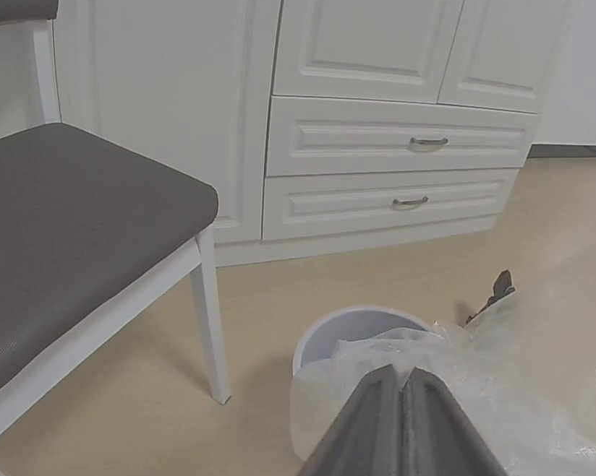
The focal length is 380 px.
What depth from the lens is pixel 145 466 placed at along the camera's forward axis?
0.58 metres

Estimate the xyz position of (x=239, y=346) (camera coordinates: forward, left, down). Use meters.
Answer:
(0.791, 0.126, 0.224)

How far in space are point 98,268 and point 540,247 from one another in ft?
4.21

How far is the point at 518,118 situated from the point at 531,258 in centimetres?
47.8

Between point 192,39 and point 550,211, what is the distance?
1.45 meters

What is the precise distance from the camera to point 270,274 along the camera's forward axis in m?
0.97

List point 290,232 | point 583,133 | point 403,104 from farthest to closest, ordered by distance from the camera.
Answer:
point 583,133 > point 290,232 > point 403,104

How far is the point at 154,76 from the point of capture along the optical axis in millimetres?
644

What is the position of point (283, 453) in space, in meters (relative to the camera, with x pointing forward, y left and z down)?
(0.617, 0.038, 0.367)

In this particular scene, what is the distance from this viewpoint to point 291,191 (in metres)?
0.88

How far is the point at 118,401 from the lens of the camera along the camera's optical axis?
26.24 inches

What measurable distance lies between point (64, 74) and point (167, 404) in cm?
60.5

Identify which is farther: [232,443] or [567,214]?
[567,214]

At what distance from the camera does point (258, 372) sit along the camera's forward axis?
0.75 metres

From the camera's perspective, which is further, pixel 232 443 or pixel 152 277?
pixel 232 443

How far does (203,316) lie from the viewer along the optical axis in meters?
0.55

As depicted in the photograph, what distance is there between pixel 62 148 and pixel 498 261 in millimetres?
1119

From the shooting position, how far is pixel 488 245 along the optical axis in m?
1.12

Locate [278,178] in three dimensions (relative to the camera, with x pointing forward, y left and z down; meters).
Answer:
(0.845, 0.045, -0.131)

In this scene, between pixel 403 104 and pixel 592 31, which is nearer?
pixel 403 104

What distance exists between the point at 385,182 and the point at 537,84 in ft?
1.74

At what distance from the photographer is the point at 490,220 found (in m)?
1.15

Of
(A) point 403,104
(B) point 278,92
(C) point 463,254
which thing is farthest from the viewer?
(C) point 463,254
